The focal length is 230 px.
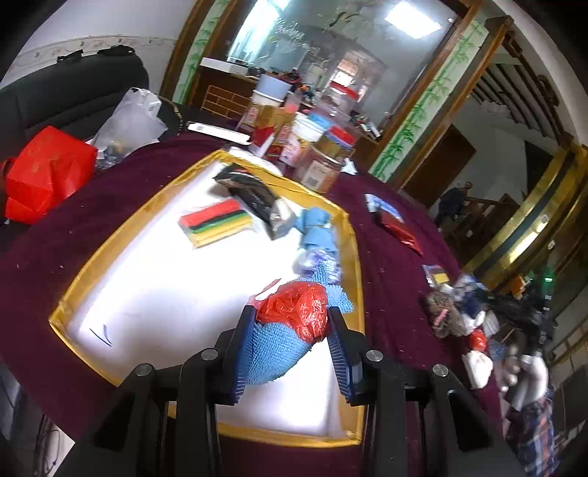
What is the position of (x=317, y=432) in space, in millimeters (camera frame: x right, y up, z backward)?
(23, -153, -146)

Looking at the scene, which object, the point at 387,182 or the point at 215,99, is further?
the point at 387,182

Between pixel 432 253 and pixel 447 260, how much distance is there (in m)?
0.106

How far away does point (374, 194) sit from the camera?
2.096 feet

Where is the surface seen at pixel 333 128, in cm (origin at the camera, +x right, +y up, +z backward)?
(7.9, 22.8, -36.6)

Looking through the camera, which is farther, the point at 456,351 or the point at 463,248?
the point at 463,248

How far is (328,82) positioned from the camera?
1.084m

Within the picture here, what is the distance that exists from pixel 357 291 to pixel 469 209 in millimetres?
3673

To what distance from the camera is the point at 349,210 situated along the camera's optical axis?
46.4 cm

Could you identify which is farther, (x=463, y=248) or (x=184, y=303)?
(x=463, y=248)

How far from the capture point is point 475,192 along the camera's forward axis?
143.05 inches

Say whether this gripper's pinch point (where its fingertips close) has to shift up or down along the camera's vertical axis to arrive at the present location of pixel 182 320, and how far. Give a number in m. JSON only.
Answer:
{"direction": "down", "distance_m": 0.021}

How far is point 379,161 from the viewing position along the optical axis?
4.479ft

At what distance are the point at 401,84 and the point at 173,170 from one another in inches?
58.44

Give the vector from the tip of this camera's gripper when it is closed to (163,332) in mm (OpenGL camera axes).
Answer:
(-100, -29, -19)

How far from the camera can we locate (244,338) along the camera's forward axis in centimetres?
8.8

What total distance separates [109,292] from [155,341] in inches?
2.32

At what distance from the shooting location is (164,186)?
0.258 meters

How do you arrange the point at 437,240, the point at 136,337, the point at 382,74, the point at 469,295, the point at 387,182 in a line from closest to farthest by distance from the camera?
the point at 136,337 → the point at 469,295 → the point at 437,240 → the point at 382,74 → the point at 387,182

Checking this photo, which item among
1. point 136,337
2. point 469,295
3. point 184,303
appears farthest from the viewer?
point 469,295

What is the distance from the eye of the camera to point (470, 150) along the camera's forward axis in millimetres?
3377

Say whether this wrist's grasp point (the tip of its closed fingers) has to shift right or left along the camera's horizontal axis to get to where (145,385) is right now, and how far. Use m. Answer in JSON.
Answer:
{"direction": "left", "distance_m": 0.049}

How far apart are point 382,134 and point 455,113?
54.9 centimetres

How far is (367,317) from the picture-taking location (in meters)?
0.272

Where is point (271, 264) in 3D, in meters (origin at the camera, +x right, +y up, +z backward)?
(-0.022, -0.013, -0.255)

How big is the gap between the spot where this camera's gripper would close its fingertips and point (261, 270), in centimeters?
11.7

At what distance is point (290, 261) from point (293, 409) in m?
0.167
